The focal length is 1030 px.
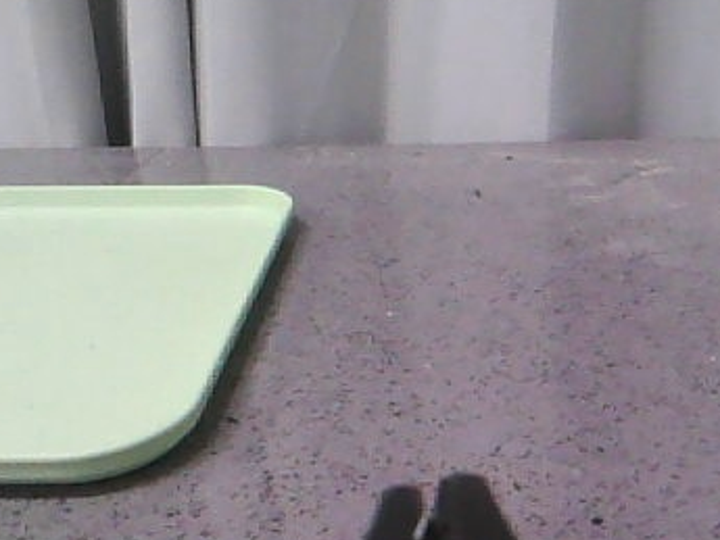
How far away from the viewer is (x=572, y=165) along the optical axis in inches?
23.74

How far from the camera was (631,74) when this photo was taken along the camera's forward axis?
0.65 metres

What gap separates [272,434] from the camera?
330 mm

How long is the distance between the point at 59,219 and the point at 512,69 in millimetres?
296

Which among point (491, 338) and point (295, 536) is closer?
point (295, 536)

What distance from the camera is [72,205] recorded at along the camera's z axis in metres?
0.55

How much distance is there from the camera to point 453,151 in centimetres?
64.6

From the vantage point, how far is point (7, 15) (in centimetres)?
67.2

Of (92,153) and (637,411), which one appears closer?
(637,411)

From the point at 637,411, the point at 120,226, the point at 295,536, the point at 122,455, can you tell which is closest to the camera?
the point at 295,536

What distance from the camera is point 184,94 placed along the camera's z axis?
68.5 cm

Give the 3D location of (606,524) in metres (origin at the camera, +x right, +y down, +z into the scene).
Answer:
(0.067, 0.069, 0.276)

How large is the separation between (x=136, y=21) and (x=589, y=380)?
1.414 ft

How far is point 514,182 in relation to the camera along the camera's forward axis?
0.58 metres

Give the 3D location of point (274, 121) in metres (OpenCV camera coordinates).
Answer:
(-0.057, -0.099, 0.690)

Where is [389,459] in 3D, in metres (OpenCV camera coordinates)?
(0.009, 0.058, 0.312)

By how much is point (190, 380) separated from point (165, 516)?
7.6 centimetres

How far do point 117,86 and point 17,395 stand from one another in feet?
1.25

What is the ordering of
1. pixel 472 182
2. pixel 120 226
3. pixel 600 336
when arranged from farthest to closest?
pixel 472 182, pixel 120 226, pixel 600 336

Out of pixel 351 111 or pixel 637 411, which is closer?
pixel 637 411

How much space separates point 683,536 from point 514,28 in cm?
43.9

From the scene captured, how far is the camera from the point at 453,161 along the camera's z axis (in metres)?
0.62

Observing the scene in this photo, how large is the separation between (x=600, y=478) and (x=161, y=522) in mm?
125
